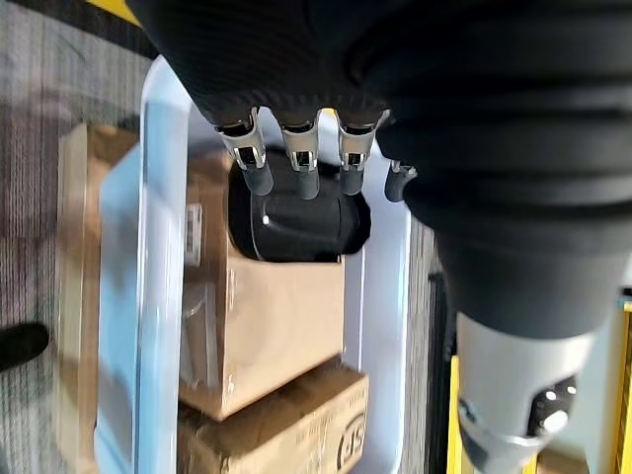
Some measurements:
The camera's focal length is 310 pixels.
Prompt: What's the range from the camera to the spot at (86, 109)?
a) 256 mm
b) 532 mm
Response: b)

Prompt: The spot at (20, 282) farther than the spot at (214, 121) by?
a) 147 mm
b) 238 mm
c) 622 mm
d) 384 mm
Response: d)

Prompt: Need depth of the spot at (93, 397) from the camera.
a) 243 mm
b) 428 mm
Response: b)

Prompt: For this image, determine the depth of the spot at (247, 59).
a) 111 mm
b) 67 mm
Response: b)

